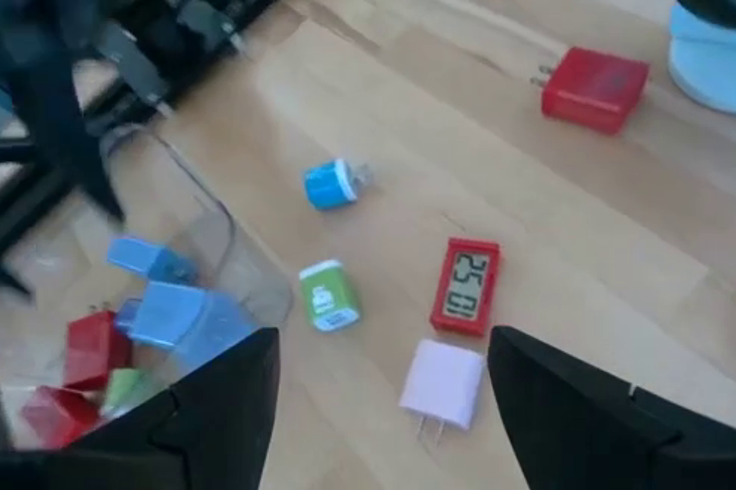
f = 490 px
Facing the camera, which way do I nudge the red block seen at <596, 82> so it gets nearer the grey digit display, my left or right?
A) right
B) left
A
Which way should the wrist camera pan, right or left, to push the red block seen at <596, 82> out of the image soonest?
A) left
B) right
A
